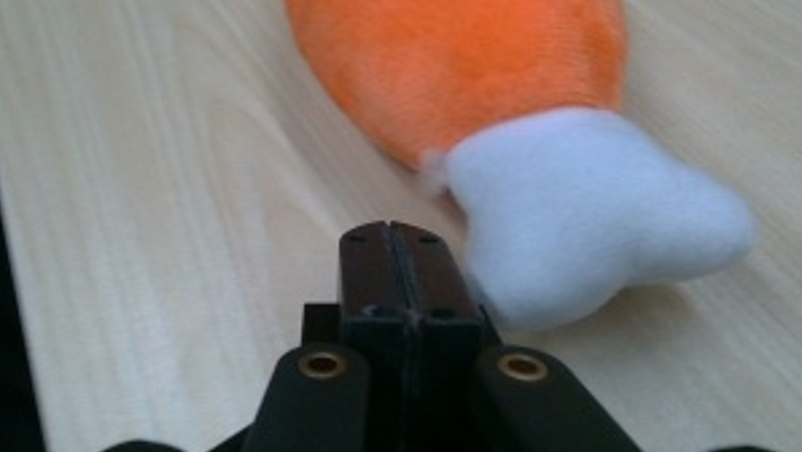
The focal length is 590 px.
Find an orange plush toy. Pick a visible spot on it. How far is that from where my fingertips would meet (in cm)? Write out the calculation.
Where the fingertips would meet: pixel (373, 259), depth ≈ 11.2 cm
Orange plush toy: pixel (453, 1), depth ≈ 11.3 cm
Forward = object depth − fingertip depth = 11.3 − 11.2 = 0.1 cm
Right of the fingertips ≈ 1.6 cm
Down from the fingertips ≈ -5.0 cm
Straight-line distance = √(forward² + right² + down²) = √(0.1² + 1.6² + (-5.0)²) = 5.3 cm
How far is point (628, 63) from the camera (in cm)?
15.4
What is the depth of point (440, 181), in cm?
10.1
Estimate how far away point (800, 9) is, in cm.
15.3
